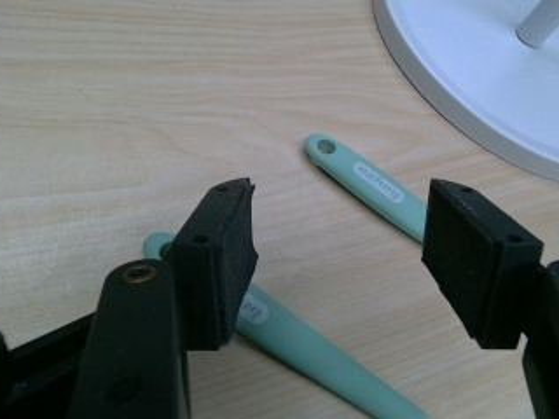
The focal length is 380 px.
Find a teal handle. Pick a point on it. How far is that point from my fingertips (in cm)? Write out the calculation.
Where the fingertips would meet: at (349, 216), depth ≈ 11.2 cm
Teal handle: at (365, 180), depth ≈ 15.5 cm
Forward = object depth - fingertip depth = 15.5 - 11.2 = 4.3 cm
Right of the fingertips ≈ 1.0 cm
Down from the fingertips ≈ -1.4 cm
Total distance = sqrt(forward^2 + right^2 + down^2) = sqrt(4.3^2 + 1.0^2 + (-1.4)^2) = 4.6 cm
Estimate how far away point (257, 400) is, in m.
0.115
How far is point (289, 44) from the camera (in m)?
0.190
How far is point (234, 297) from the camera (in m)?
0.085
